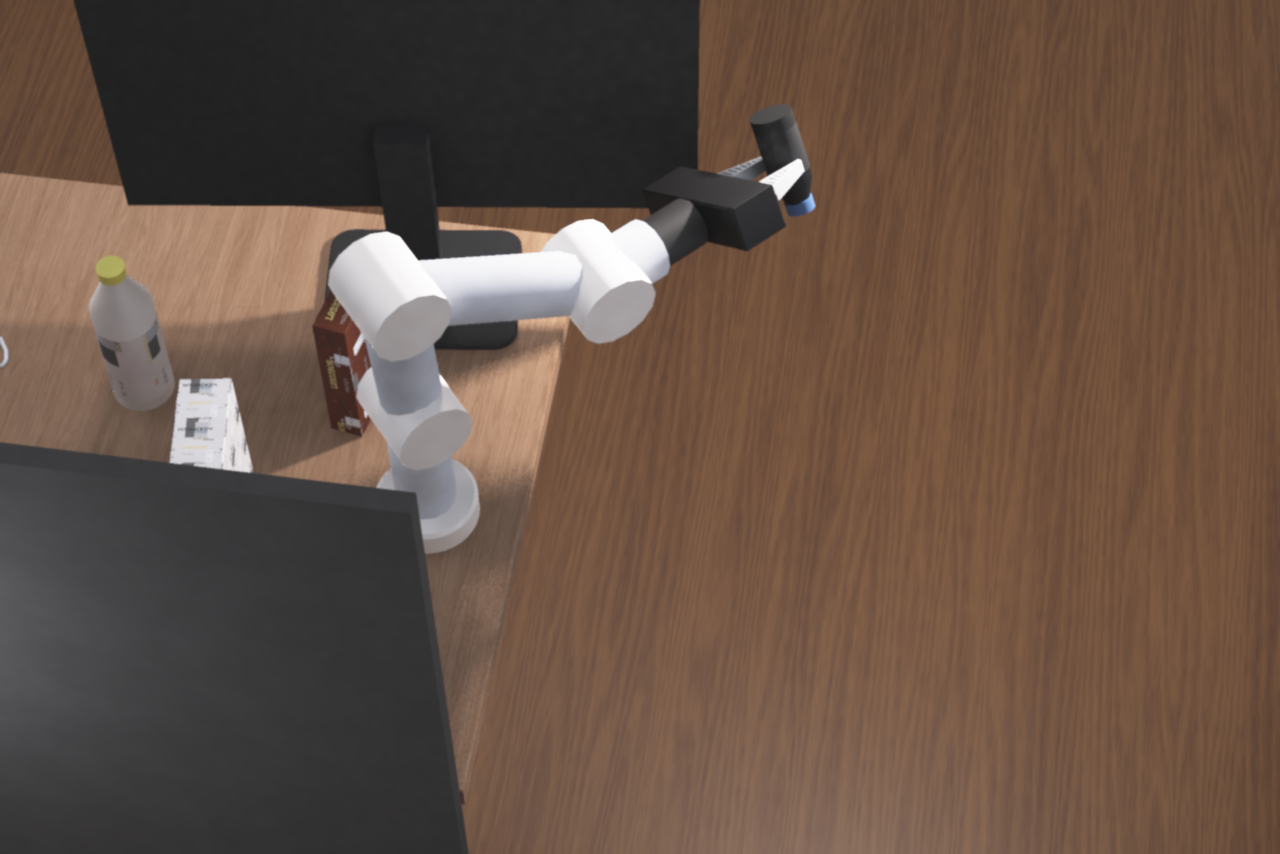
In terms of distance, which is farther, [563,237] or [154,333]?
[154,333]

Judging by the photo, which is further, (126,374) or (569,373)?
(569,373)

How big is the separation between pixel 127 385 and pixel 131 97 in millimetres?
322

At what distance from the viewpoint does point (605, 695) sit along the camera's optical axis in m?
3.576

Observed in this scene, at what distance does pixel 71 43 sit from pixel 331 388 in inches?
74.52

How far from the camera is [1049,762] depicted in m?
3.506

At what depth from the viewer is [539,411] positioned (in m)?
2.756

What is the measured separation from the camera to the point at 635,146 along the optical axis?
2.649 meters

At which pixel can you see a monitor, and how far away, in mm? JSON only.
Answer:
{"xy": [398, 109], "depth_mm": 2609}

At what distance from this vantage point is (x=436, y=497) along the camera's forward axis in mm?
2607

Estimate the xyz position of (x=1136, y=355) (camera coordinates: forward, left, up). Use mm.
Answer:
(3923, -775, 112)

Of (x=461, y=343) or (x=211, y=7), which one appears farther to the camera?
(x=461, y=343)

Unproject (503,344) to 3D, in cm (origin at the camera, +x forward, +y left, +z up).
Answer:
(280.1, 15.2, 9.2)

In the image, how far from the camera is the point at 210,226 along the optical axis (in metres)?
2.918

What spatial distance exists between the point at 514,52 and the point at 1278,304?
184.5 centimetres

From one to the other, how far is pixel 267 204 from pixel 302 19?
290 mm

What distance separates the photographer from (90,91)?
427.8 cm

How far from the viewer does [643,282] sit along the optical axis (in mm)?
2442
